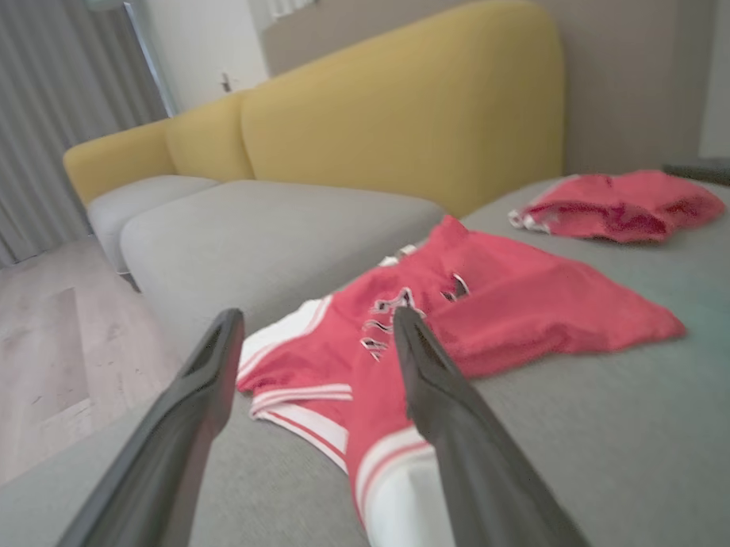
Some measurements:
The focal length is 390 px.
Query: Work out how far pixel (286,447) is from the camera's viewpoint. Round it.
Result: 27 cm.
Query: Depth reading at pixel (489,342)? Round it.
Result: 29 cm.
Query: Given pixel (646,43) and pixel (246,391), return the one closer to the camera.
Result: The closer one is pixel (246,391).
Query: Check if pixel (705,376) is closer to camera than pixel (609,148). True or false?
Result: true
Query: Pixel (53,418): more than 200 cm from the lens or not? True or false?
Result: false
